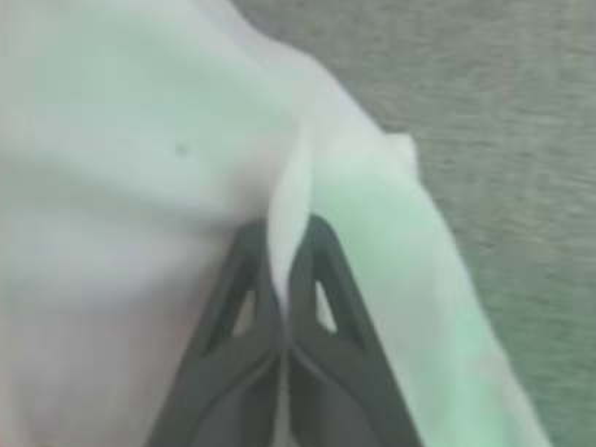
distance from the spot at (476,251) to the spot at (560,173) (cm)? Answer in a sentence.
Taking depth into account, the spot at (476,251) and the spot at (560,173) are 1.9 cm apart.
please estimate depth for the spot at (476,251)
(in cm) Answer in a sentence.
The z-distance from the camera to the spot at (476,251) is 11.8 cm.
Does the spot at (434,79) fall at a range of less than 8 cm from the camera? Answer yes or no.
No
Next, the distance between the spot at (532,254) and the spot at (547,21). (in cm) Answer in a sentence.
The Euclidean distance from the spot at (532,254) to the spot at (547,21) measures 3.9 cm.
Depth estimate for the spot at (532,254), please. (in cm) Answer in a sentence.
The distance between the camera and the spot at (532,254) comes out to 11.9 cm.
Estimate depth: the spot at (547,21). (in cm) Answer in a sentence.
From where the picture was taken, the spot at (547,21) is about 11.9 cm away.
What's the depth of the spot at (560,173) in this frame (cm)? Answer in a sentence.
The spot at (560,173) has a depth from the camera of 11.9 cm.
Measure how far the spot at (564,187) and the spot at (557,269) are from each other. (in cm) Answer in a sentence.
The actual distance between the spot at (564,187) and the spot at (557,269) is close to 1.3 cm.
